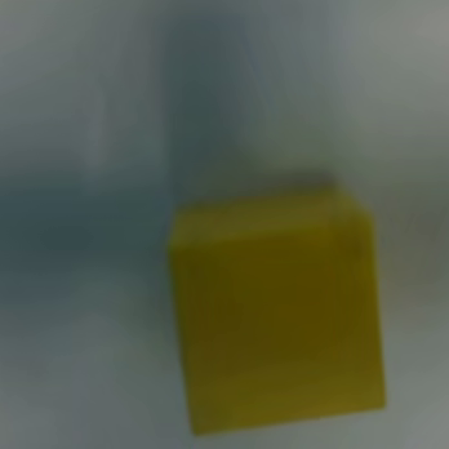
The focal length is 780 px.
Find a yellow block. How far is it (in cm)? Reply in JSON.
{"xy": [276, 290], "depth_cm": 17.3}
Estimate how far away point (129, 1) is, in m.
0.196
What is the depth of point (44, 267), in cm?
21.0
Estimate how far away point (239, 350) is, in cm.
17.6
